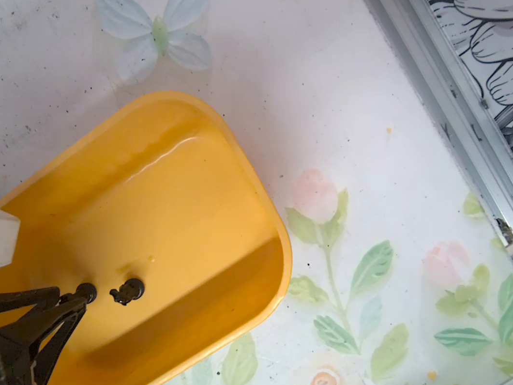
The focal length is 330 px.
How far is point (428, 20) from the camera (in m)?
0.330
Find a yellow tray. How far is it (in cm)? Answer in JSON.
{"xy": [149, 204], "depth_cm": 29.4}
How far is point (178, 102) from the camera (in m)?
0.224
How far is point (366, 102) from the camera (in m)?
0.289
